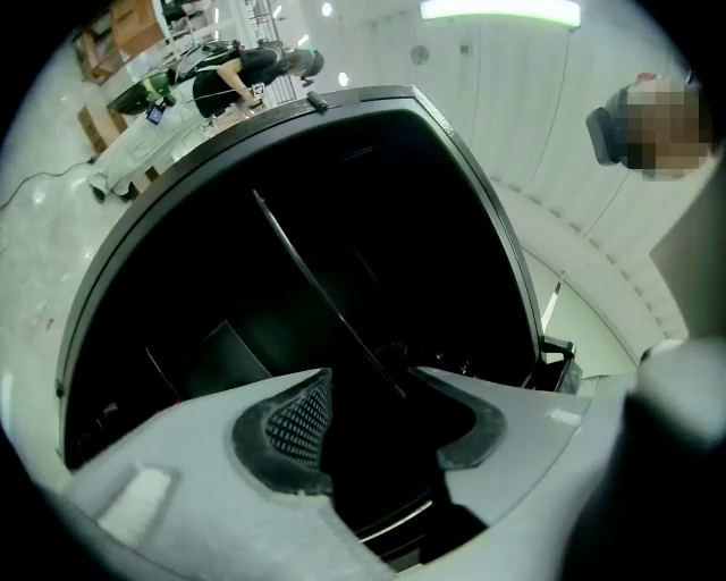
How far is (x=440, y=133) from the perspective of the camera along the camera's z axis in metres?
0.112

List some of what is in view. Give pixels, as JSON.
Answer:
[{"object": "shelf", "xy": [306, 277]}]

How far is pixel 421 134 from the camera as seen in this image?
0.383 ft

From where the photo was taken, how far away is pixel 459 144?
0.117 metres

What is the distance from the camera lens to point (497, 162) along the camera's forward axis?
1265mm

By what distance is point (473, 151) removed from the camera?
1.380 metres
